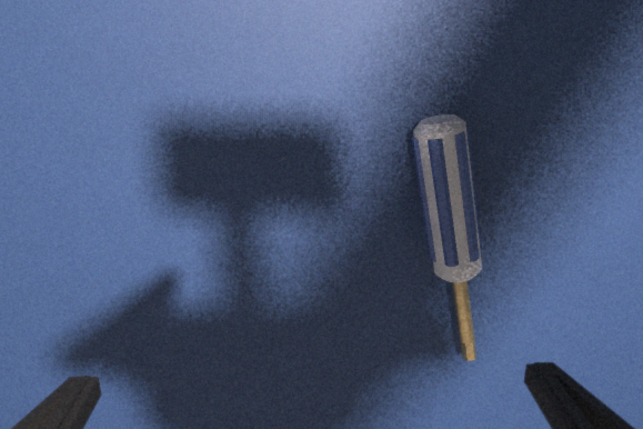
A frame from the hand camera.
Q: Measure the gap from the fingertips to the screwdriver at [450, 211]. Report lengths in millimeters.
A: Estimated at 129 mm.
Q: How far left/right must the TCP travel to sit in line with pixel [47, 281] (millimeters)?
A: I'd say 121 mm left.
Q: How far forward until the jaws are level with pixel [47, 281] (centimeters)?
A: About 14 cm, forward only.
